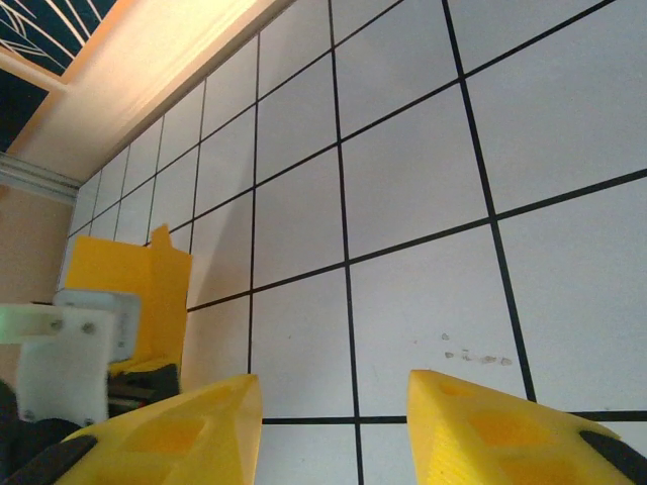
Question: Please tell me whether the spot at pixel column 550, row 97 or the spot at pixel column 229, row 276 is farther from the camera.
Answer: That's the spot at pixel column 229, row 276.

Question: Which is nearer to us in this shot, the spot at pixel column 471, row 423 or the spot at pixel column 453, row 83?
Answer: Should be the spot at pixel column 471, row 423.

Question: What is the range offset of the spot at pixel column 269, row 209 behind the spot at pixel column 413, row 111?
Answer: 75mm, approximately.

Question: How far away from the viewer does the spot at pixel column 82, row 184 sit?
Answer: I'd estimate 781mm.

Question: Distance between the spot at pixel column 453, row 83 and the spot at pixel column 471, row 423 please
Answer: I'd say 243mm.

